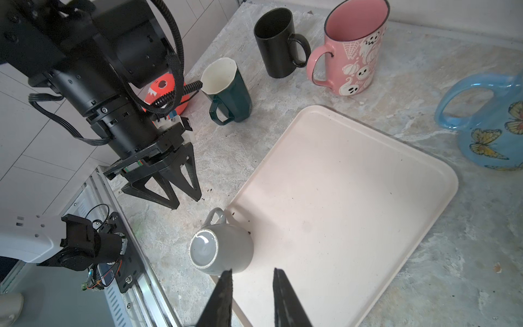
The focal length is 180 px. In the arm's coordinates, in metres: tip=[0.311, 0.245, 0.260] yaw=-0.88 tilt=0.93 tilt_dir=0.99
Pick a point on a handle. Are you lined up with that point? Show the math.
Handle: pixel (451, 121)
Where the gripper would land, going straight down: (306, 265)
Error right in the image ≈ 0.233 m
Error up in the image ≈ 0.188 m
Image right, in the arm's axes = (cos(yaw), sin(yaw)) = (cos(-0.88), sin(-0.88)) = (0.637, -0.771)
Image up, in the arm's axes = (-sin(yaw), cos(yaw)) = (0.771, 0.637)
Move = error right × image right + error up × image up = 0.233 × (0.637, -0.771) + 0.188 × (0.771, 0.637) = (0.293, -0.060) m
Goal = tip + move = (0.311, 0.245) + (0.293, -0.060) = (0.604, 0.185) m
Distance to move = √(0.293² + (-0.060)²) = 0.299 m
Lined up (within 0.02 m)? 0.299 ≥ 0.02, so no
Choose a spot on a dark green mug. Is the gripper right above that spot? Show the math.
Dark green mug: pixel (224, 89)
Where the gripper would land, going straight down: (306, 265)
Error right in the image ≈ -0.112 m
Error up in the image ≈ 0.286 m
Image right, in the arm's axes = (cos(yaw), sin(yaw)) = (cos(-0.88), sin(-0.88)) = (0.637, -0.771)
Image up, in the arm's axes = (-sin(yaw), cos(yaw)) = (0.771, 0.637)
Move = error right × image right + error up × image up = -0.112 × (0.637, -0.771) + 0.286 × (0.771, 0.637) = (0.149, 0.269) m
Goal = tip + move = (0.311, 0.245) + (0.149, 0.269) = (0.460, 0.514) m
Distance to move = √(0.149² + 0.269²) = 0.308 m
Lined up (within 0.02 m)? 0.308 ≥ 0.02, so no
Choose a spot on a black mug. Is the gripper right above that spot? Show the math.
Black mug: pixel (276, 39)
Where the gripper would land, going straight down: (306, 265)
Error right in the image ≈ -0.008 m
Error up in the image ≈ 0.391 m
Image right, in the arm's axes = (cos(yaw), sin(yaw)) = (cos(-0.88), sin(-0.88)) = (0.637, -0.771)
Image up, in the arm's axes = (-sin(yaw), cos(yaw)) = (0.771, 0.637)
Move = error right × image right + error up × image up = -0.008 × (0.637, -0.771) + 0.391 × (0.771, 0.637) = (0.296, 0.255) m
Goal = tip + move = (0.311, 0.245) + (0.296, 0.255) = (0.607, 0.500) m
Distance to move = √(0.296² + 0.255²) = 0.391 m
Lined up (within 0.02 m)? 0.391 ≥ 0.02, so no
